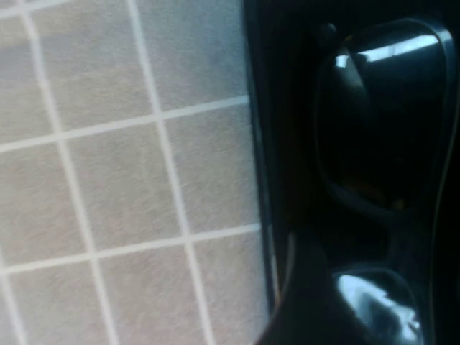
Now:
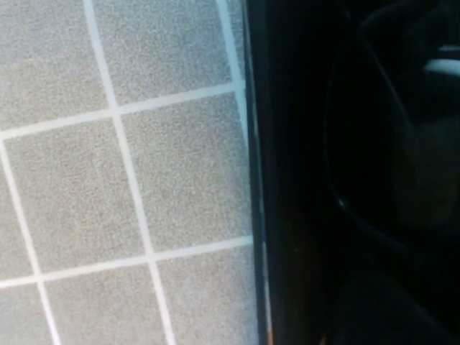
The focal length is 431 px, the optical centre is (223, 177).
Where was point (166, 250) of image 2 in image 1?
[201, 232]
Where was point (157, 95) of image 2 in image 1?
[193, 104]
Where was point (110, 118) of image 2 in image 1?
[154, 123]
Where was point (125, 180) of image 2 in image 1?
[166, 174]
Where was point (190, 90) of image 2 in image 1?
[221, 99]
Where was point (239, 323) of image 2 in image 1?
[261, 294]
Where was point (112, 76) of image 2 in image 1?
[157, 88]
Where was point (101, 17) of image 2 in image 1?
[148, 39]
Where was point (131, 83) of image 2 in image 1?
[173, 93]
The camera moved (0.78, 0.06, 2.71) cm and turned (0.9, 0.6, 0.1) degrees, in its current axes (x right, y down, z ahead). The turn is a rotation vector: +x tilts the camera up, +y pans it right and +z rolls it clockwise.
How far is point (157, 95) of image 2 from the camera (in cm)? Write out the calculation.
In image 1: (193, 104)
Lens distortion: small
With the camera's turn undone = (193, 104) rotated by (-0.9, -0.6, -0.1) degrees = (188, 111)
Shift in x = 188 - 157 = 31 px
Pixels from centre = 188 - 223 = -35 px
Depth = (focal length × move right - pixels from centre × move ahead) / shift = (431 × 0.78 - (-35) × 2.71) / 31 = (336.18 - (-94.85)) / 31 = 431.03 / 31 = 13.9 cm
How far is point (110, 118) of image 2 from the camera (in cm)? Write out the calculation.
In image 1: (154, 123)
Lens distortion: small
With the camera's turn undone = (154, 123) rotated by (-0.9, -0.6, -0.1) degrees = (149, 130)
Shift in x = 149 - 110 = 39 px
Pixels from centre = 149 - 223 = -74 px
Depth = (focal length × move right - pixels from centre × move ahead) / shift = (431 × 0.78 - (-74) × 2.71) / 39 = (336.18 - (-200.54)) / 39 = 536.72 / 39 = 13.8 cm
